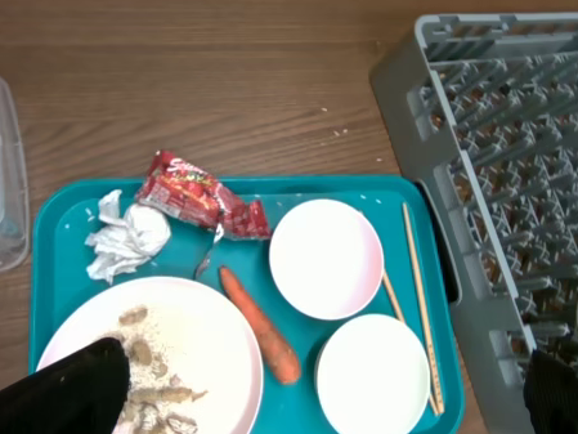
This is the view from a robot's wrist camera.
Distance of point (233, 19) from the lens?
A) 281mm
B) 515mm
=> B
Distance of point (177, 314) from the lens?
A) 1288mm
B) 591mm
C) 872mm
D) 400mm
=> D
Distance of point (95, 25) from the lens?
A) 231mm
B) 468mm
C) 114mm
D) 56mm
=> B
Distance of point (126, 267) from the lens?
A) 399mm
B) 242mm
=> A
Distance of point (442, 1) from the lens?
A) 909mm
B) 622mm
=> B
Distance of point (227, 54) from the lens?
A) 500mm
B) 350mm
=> A
